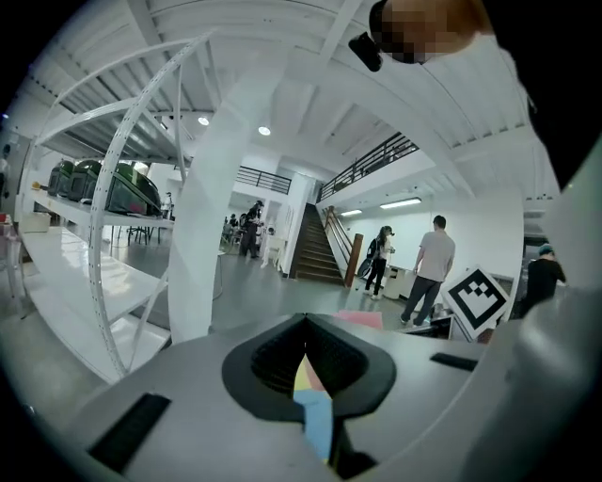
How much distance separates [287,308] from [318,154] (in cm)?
577.5

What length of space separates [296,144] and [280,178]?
1.56 meters

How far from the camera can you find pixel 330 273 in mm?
3338

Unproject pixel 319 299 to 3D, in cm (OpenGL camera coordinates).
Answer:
(23.6, -83.5, -207.7)

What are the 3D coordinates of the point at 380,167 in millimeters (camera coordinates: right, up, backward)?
(1828, 1857, -2923)

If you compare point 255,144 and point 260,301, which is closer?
point 260,301

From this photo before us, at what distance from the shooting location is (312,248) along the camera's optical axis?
3.76 meters

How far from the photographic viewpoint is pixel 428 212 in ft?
8.60

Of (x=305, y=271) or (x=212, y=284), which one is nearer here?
(x=212, y=284)

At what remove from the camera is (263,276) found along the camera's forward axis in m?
2.50

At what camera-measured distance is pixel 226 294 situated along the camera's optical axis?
149.3cm

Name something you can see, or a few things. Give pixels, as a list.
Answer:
- blue notebook [318, 426]

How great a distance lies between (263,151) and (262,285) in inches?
218.55

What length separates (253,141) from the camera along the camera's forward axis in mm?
4943

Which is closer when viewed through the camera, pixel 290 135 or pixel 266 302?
pixel 266 302

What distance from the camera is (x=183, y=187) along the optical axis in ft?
2.02

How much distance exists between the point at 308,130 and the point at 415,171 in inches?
164.02

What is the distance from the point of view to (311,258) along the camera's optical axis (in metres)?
3.38
